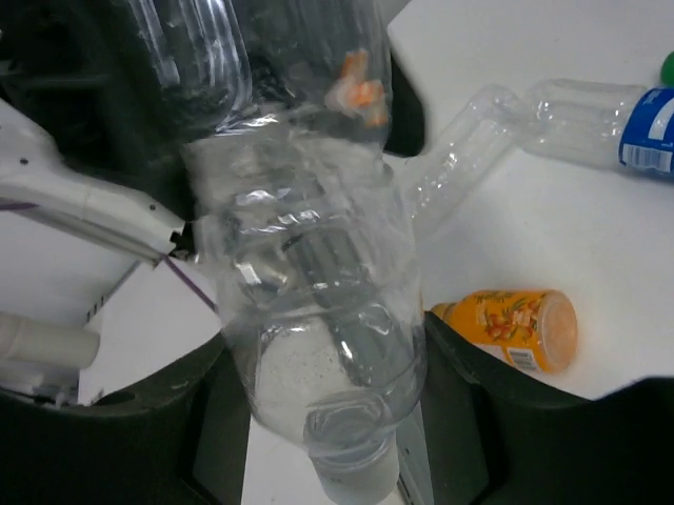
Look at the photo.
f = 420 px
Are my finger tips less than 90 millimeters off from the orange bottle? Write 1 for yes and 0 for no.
0

